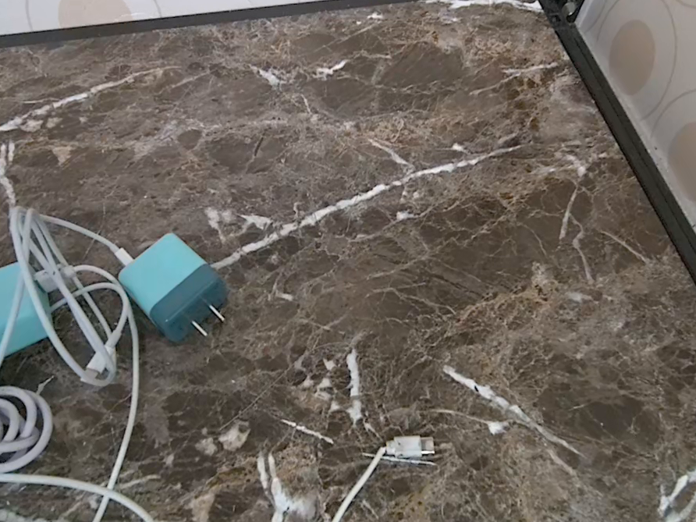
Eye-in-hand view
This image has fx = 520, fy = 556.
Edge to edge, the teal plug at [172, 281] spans 5.1 cm.
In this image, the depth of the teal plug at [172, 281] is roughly 29.3 cm.
